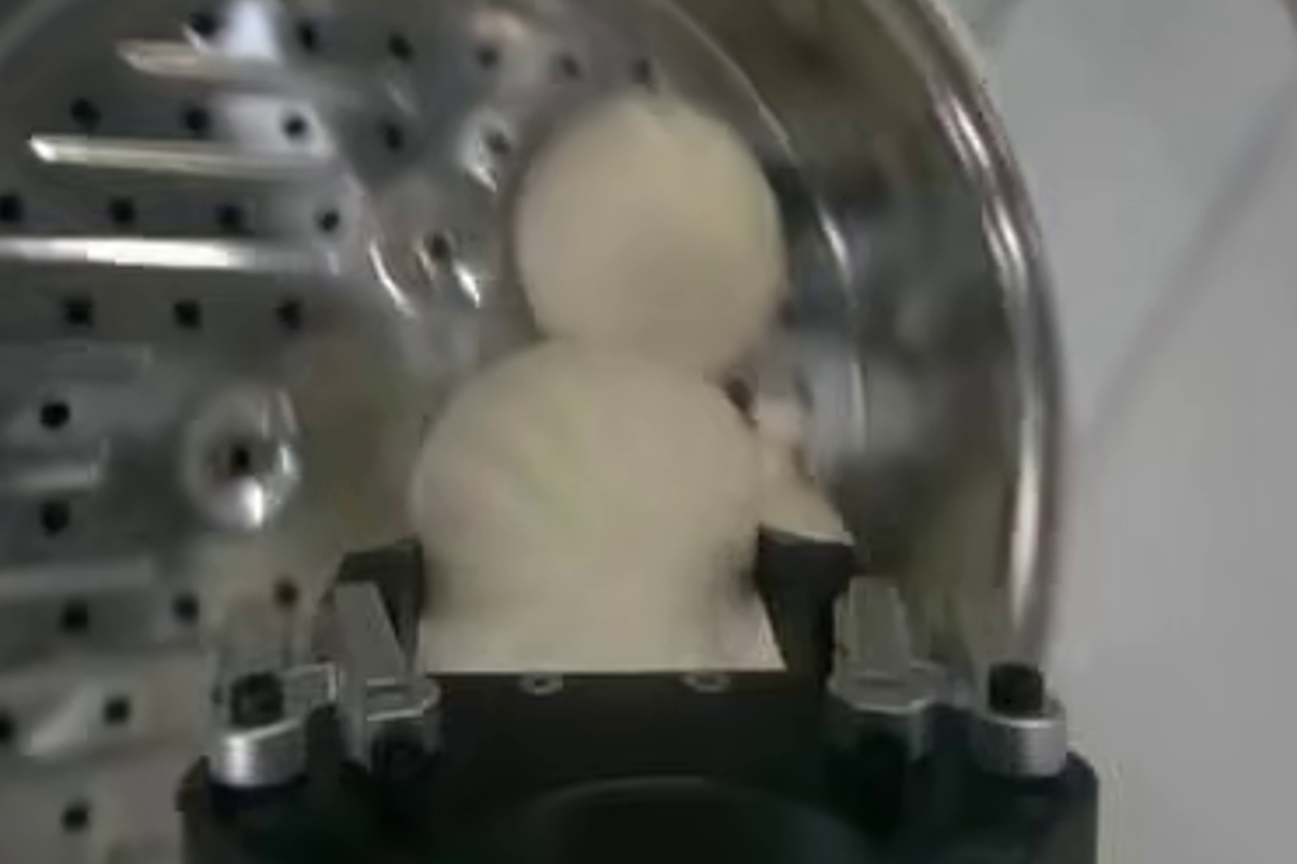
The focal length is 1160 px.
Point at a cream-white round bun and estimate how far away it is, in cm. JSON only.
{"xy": [648, 225], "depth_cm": 29.5}
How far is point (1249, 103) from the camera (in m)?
0.674
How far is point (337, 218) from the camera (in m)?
0.295
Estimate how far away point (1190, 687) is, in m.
0.480
